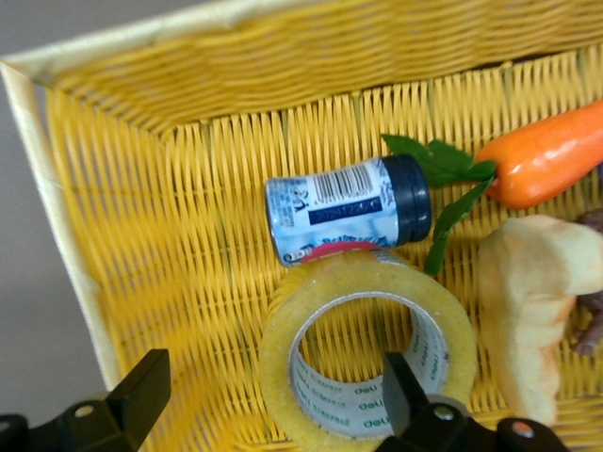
fingertip-to-carrot near (545, 155) distance ... 164 mm
range to the tape roll near (325, 413) ... 199 mm
the yellow basket near (176, 110) forward separation from fingertips along the tool axis ... 44 mm
the tape roll near (325, 413) vertical misalignment, end effector frame ... 47 mm down
hand lateral shift for the yellow basket near (176, 110) ... 56 mm left
